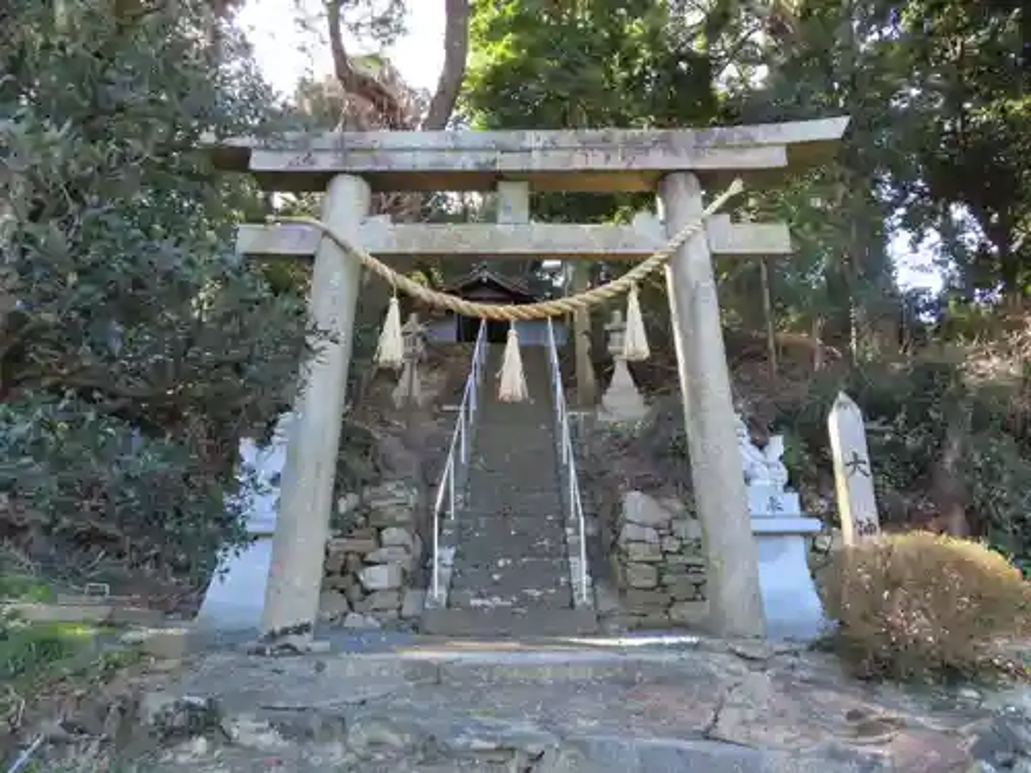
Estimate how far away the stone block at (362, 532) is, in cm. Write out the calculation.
Opposite edges: (344, 534), (377, 532)
Real size ≈ 34.9 cm
Apparent size = √((377 − 344)² + (534 − 532)²) = 33 px
Focal length ≈ 860 px
Depth = focal length × real size / apparent size = 860 × 34.9 / 33 = 909.5 cm
